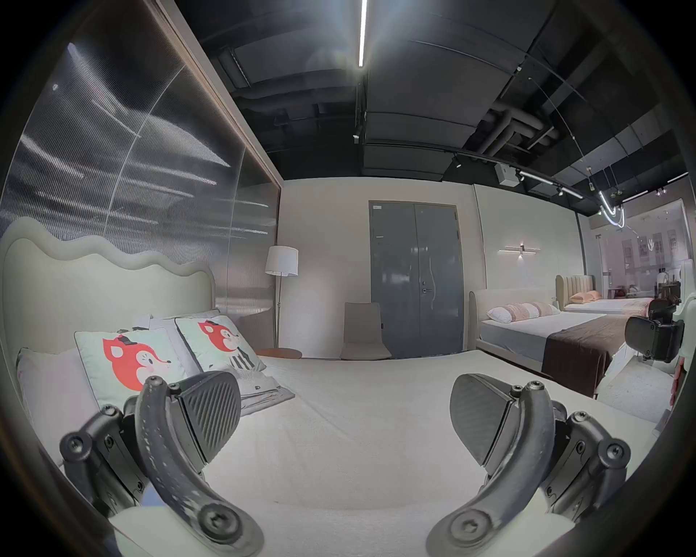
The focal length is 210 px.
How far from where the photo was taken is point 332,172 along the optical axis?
299.6 centimetres

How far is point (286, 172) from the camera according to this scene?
9.947 feet

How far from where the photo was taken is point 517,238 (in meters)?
2.824

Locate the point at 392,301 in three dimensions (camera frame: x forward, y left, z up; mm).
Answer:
(2826, -618, -331)

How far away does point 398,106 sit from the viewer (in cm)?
155.3

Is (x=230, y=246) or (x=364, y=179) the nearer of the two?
(x=230, y=246)

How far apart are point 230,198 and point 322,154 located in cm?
203.3

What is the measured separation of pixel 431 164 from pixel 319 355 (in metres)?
3.183

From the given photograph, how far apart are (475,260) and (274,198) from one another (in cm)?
321.6

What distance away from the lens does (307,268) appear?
9.391ft

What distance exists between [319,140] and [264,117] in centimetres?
103.8

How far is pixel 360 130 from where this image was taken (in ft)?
5.772

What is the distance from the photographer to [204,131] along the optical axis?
3.573ft

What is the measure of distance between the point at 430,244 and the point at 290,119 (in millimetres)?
3002

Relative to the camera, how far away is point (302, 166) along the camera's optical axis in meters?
3.029

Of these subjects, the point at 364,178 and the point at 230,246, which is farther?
the point at 364,178

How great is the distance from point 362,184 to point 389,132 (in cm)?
103.3

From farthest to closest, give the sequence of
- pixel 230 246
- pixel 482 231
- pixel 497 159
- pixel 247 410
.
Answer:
pixel 482 231
pixel 497 159
pixel 230 246
pixel 247 410

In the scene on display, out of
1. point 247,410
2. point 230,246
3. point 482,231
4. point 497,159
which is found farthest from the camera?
point 482,231

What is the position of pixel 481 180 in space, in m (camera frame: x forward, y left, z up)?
(2.965, -2.422, 1.770)

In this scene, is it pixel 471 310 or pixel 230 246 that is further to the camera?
pixel 471 310

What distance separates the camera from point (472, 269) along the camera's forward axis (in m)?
2.834

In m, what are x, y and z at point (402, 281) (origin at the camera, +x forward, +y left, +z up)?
(2.846, -0.763, -0.052)
